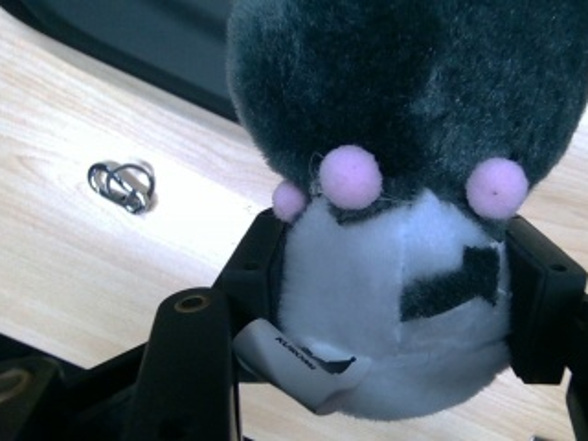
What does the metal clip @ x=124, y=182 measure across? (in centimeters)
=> roughly 2.8 cm
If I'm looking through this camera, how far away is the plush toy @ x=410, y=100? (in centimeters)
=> 6.3 cm, roughly.
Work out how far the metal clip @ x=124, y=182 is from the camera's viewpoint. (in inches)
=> 11.1 in from the camera.
